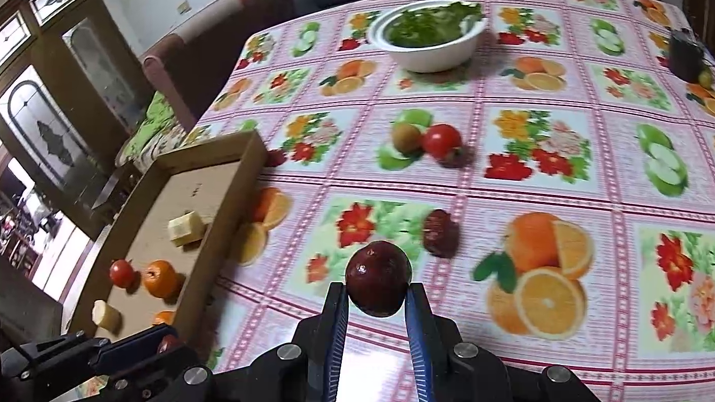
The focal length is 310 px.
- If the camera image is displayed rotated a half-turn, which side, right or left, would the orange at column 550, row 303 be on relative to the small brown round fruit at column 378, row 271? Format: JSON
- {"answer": "left"}
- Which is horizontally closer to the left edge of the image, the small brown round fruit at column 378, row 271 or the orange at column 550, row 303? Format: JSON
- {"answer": "the small brown round fruit"}
